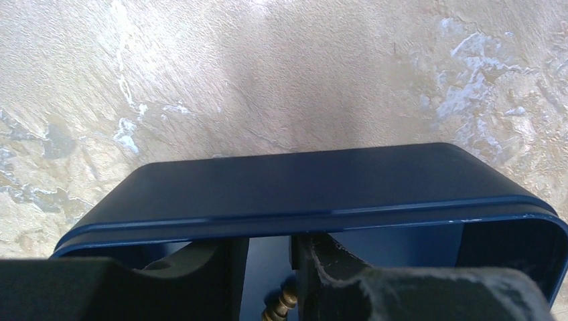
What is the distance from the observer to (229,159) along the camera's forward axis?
140 mm

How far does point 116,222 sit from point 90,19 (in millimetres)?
84

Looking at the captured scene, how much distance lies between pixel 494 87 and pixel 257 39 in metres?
0.11

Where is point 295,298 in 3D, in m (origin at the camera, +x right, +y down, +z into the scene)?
(0.004, 0.081, 0.171)

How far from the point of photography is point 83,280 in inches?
1.27

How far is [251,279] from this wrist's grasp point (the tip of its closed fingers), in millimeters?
53

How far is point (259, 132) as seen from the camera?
138mm

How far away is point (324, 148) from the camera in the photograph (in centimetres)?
14.2

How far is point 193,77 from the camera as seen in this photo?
0.417 ft

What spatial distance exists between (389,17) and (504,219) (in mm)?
88

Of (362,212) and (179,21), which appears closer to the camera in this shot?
(362,212)

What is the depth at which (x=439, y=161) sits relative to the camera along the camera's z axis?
12.2 centimetres

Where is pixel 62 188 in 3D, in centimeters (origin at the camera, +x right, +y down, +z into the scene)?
(-11.7, 1.3, 14.8)

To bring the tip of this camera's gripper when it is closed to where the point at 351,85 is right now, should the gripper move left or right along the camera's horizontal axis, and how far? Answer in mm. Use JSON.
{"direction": "right", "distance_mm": 37}

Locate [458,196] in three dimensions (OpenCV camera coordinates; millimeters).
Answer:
(58, 11, 97)

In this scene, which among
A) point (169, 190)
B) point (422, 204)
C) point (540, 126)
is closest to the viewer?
point (422, 204)

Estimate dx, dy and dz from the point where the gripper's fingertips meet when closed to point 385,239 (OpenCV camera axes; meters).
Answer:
(0.062, 0.017, 0.012)

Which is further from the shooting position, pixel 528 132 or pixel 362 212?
pixel 528 132

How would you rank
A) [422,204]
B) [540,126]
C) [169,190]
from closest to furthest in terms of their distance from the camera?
[422,204]
[169,190]
[540,126]

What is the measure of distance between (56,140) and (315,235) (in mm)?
132

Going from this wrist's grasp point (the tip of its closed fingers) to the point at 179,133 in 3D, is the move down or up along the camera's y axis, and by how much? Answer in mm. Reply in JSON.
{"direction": "up", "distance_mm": 39}

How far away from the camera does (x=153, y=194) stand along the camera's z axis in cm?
11.4

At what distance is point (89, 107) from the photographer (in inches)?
5.17

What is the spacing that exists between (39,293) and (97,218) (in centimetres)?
8.2

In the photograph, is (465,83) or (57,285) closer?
(57,285)

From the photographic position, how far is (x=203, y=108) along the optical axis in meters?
0.13

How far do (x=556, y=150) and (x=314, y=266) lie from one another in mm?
152
